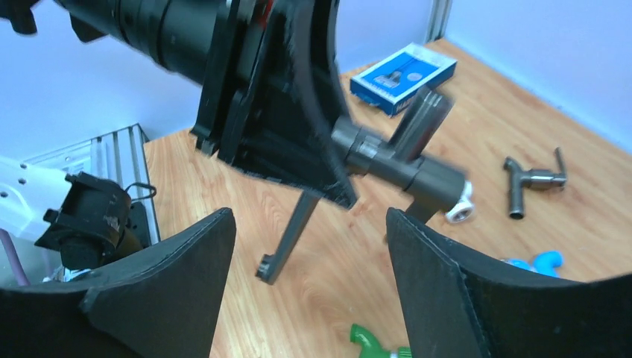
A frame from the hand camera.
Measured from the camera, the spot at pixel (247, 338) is 374 mm away.
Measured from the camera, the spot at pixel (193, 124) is 689 mm away.
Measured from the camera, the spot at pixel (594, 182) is 471 mm away.
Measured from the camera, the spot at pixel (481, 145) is 536 mm away.
